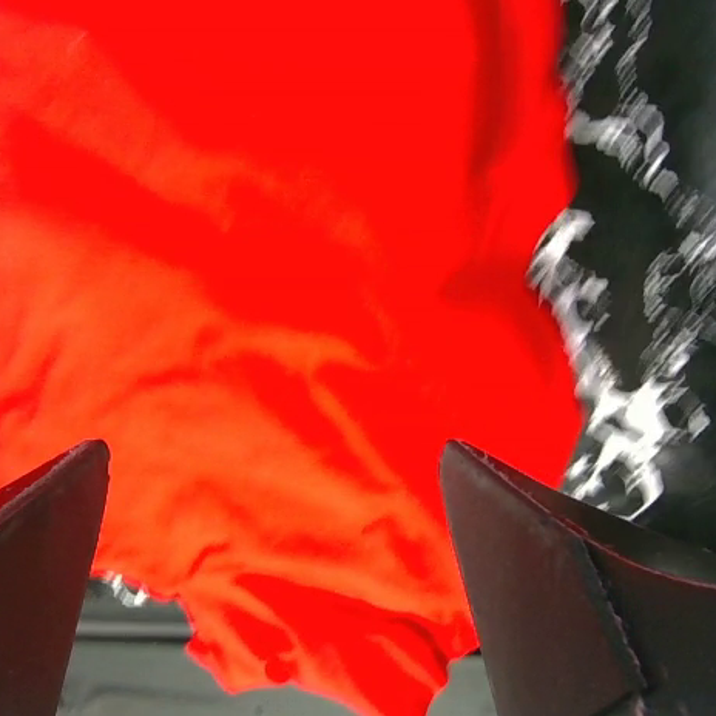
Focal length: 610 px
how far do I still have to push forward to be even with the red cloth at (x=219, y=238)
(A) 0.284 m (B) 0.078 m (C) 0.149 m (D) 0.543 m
(C) 0.149 m
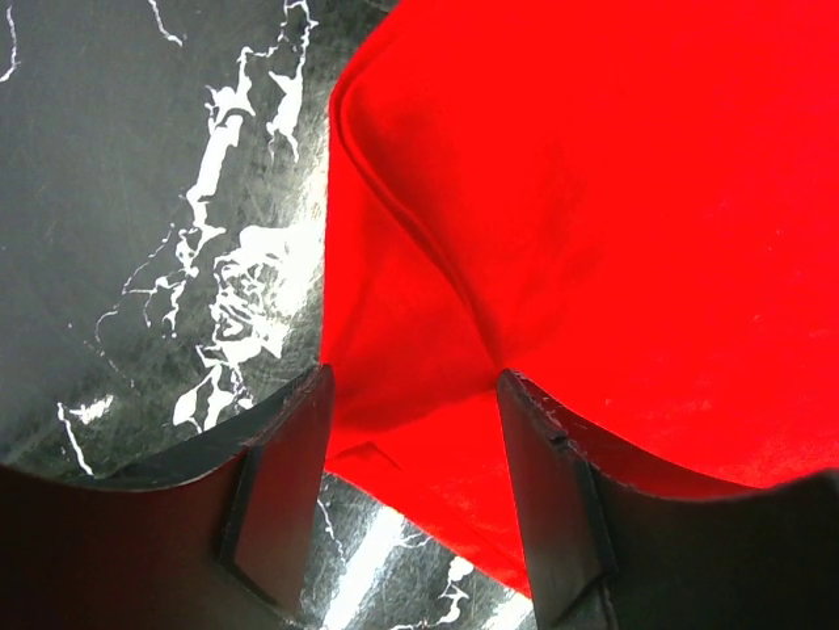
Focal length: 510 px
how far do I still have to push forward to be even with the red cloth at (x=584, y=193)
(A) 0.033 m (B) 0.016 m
(A) 0.033 m
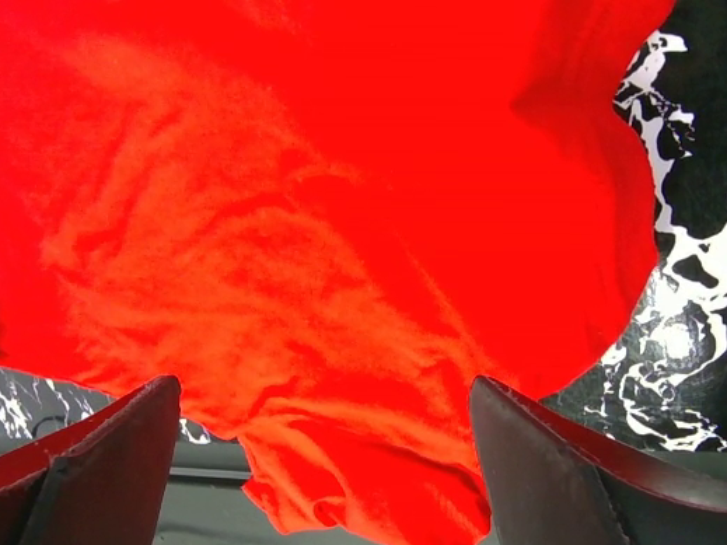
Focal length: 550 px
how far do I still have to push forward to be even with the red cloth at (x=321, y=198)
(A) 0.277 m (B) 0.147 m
(B) 0.147 m
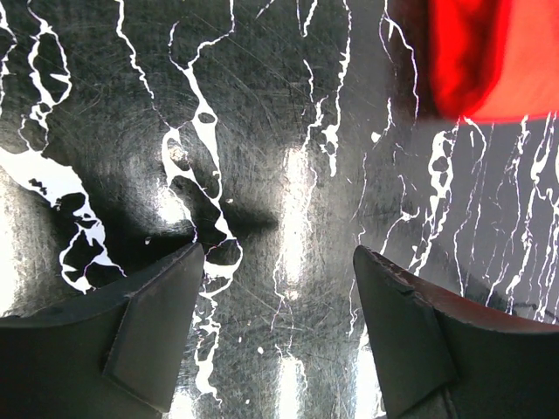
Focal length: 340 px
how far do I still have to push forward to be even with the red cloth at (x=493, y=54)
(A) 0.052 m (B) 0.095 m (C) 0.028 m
(B) 0.095 m
